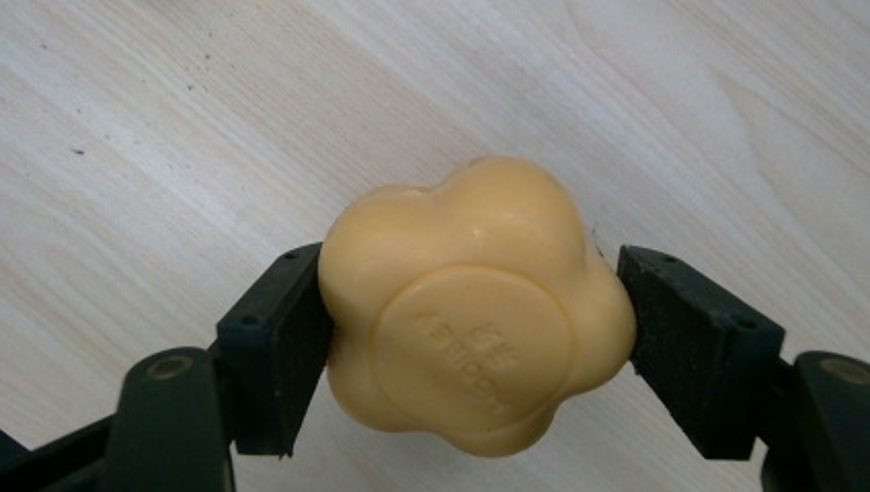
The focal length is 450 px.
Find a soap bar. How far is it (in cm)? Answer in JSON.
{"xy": [475, 298], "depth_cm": 7.3}
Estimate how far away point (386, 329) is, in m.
0.076
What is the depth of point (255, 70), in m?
0.152
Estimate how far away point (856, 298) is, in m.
0.156
